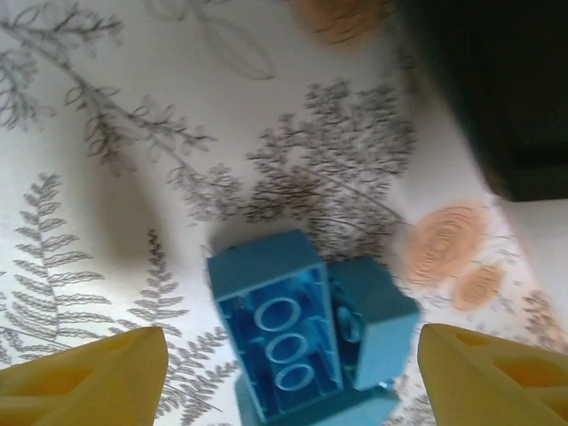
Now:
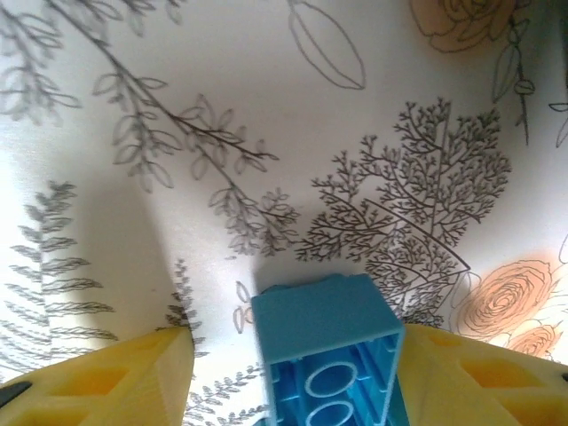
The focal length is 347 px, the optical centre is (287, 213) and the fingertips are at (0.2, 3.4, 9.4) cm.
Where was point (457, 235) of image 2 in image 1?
[382, 190]
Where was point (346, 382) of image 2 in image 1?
[290, 314]
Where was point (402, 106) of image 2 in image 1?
[308, 88]
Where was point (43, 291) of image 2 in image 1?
[45, 265]
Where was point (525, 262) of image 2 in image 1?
[450, 209]
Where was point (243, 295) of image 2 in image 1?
[208, 256]
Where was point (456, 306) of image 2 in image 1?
[398, 254]
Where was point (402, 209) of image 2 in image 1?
[329, 171]
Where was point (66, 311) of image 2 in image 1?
[65, 281]
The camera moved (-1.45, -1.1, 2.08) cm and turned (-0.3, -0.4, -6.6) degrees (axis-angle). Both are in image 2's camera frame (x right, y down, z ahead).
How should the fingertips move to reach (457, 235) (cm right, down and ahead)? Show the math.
Match in image 1: (382, 190)
Lens distortion: small
With the camera's turn undone = (382, 190) rotated by (0.3, 0.4, 6.6) degrees = (387, 199)
Disparity in x = 387 − 457 = -70 px
Pixels from centre = 387 − 287 = 100 px
Depth = (focal length × move right − pixels from centre × move ahead) ÷ disparity = (347 × (-1.45) − 100 × 2.08) ÷ (-70) = (-503.15 − 208) ÷ (-70) = -711.15 ÷ (-70) = 10.2 cm
Right of the camera = (x − centre x) × depth ÷ focal length = (457 − 287) × 10.2 ÷ 347 = 5.0 cm
Down from the camera = (y − centre y) × depth ÷ focal length = (235 − 213) × 10.2 ÷ 347 = 0.6 cm
Offset = (right, down, depth) − fingertips = (5.0, 0.6, 10.2) − (0.2, 3.4, 9.4) = (4.8, -2.8, 0.8) cm
If I closed now, would that point be between the fingertips? no
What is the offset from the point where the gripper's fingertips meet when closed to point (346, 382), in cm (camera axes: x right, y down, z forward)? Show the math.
Match in image 1: (290, 314)
Lens distortion: small
With the camera's turn undone = (290, 314) rotated by (0.3, 0.4, 6.6) degrees = (281, 312)
Disparity in y = 312 − 382 = -70 px
Pixels from centre = 312 − 213 = 99 px
Depth = (focal length × move down − pixels from centre × move ahead) ÷ disparity = (347 × (-1.1) − 99 × 2.08) ÷ (-70) = (-381.7 − 205.92) ÷ (-70) = -587.62 ÷ (-70) = 8.4 cm
Right of the camera = (x − centre x) × depth ÷ focal length = (346 − 287) × 8.4 ÷ 347 = 1.4 cm
Down from the camera = (y − centre y) × depth ÷ focal length = (382 − 213) × 8.4 ÷ 347 = 4.1 cm
Offset = (right, down, depth) − fingertips = (1.4, 4.1, 8.4) − (0.2, 3.4, 9.4) = (1.2, 0.7, -1.0) cm
If I closed now, would that point be between the fingertips? yes
